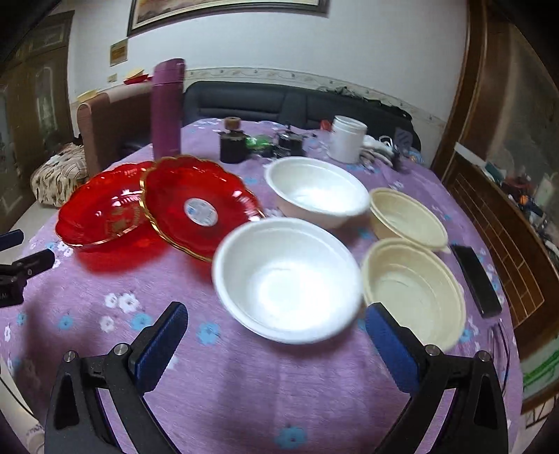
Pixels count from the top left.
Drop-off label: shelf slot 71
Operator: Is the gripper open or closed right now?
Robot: The gripper is open, with its two black fingers spread apart.
Operator: The spot @ (97, 209) — depth?
Robot: 10.3 inches
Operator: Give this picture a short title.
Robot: Bowls on a Purple Floral Tablecloth
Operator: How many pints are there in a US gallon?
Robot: 8 pints
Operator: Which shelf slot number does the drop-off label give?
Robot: The label gives shelf slot 71.
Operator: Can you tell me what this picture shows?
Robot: A black gripper reaches over a table with a purple floral cloth, where red, white and cream bowls sit among a white jar, a tall purple container and other small items, with a dark sofa behind.
